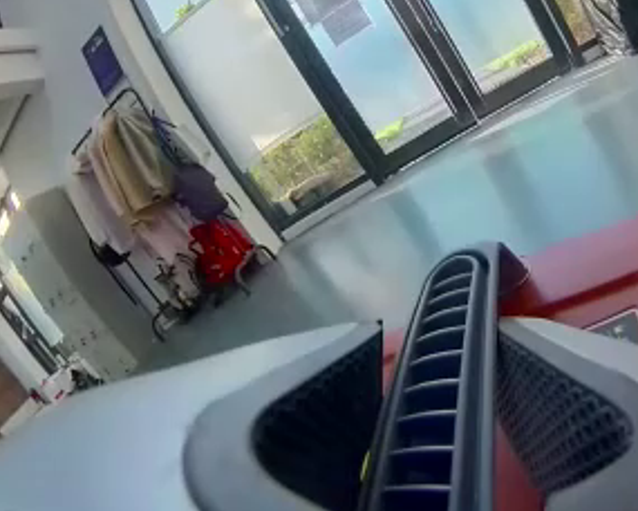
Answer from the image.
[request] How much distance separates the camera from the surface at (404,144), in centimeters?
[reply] 222.0 cm
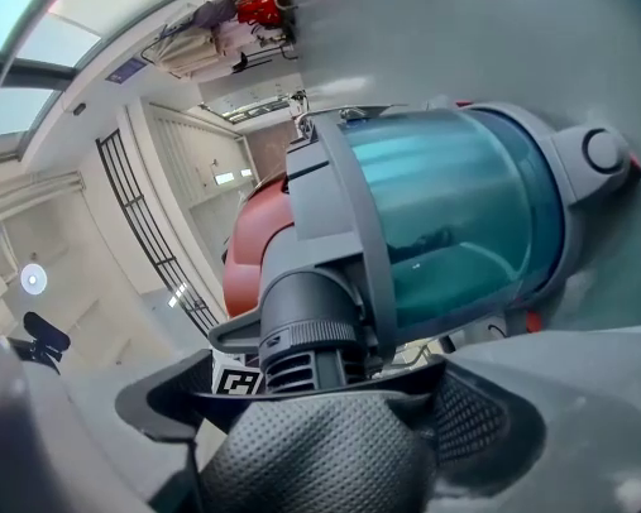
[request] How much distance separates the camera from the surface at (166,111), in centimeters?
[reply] 240.1 cm
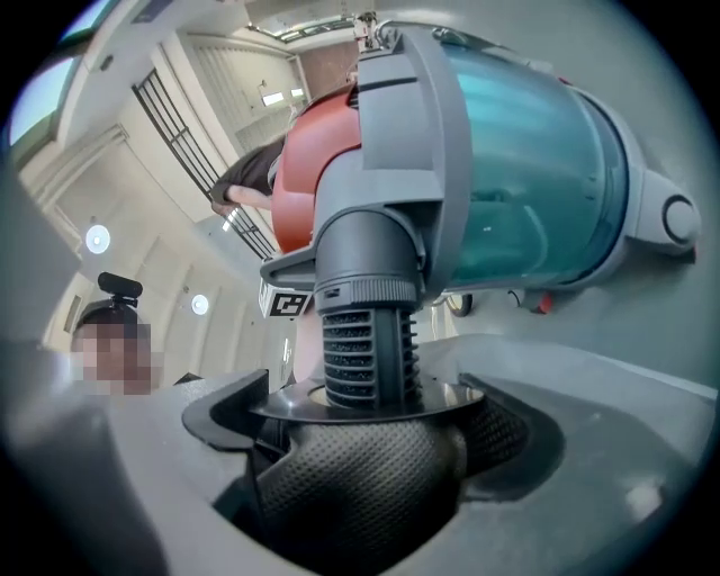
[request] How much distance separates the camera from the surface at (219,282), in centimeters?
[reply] 506.1 cm
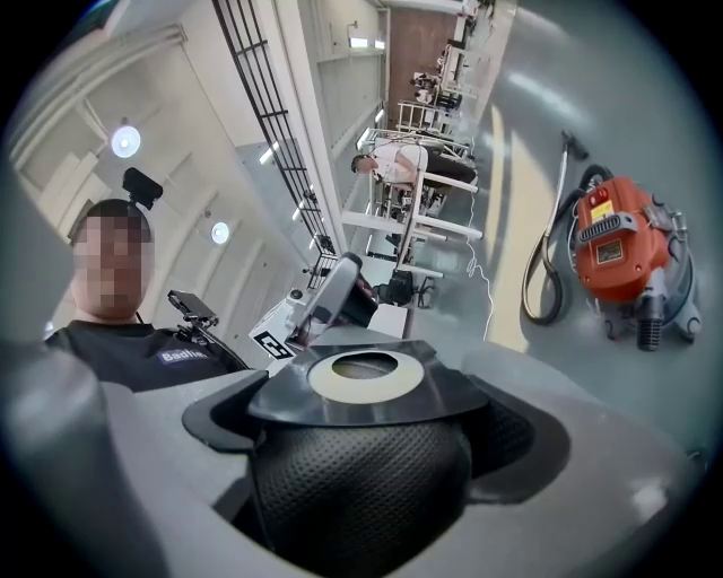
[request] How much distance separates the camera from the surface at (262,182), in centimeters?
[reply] 438.9 cm
